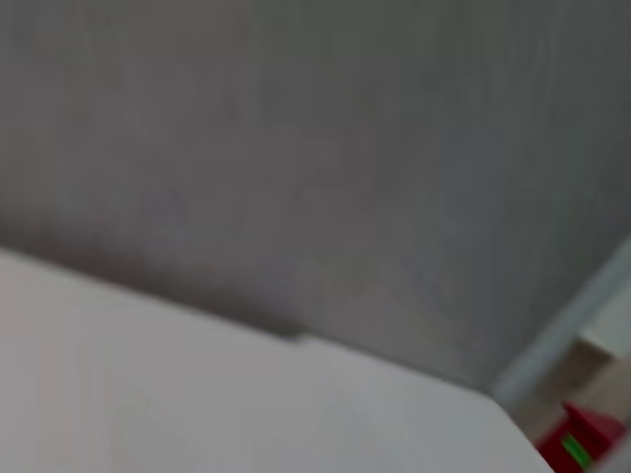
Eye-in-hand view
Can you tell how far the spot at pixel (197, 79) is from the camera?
about 47.1 centimetres
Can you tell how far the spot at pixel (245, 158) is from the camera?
about 51.6 centimetres
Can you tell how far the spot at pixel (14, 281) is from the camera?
about 42.6 centimetres
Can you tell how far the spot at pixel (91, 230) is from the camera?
about 50.2 centimetres
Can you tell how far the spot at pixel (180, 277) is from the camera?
about 55.5 centimetres
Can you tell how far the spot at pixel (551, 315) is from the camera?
about 77.1 centimetres
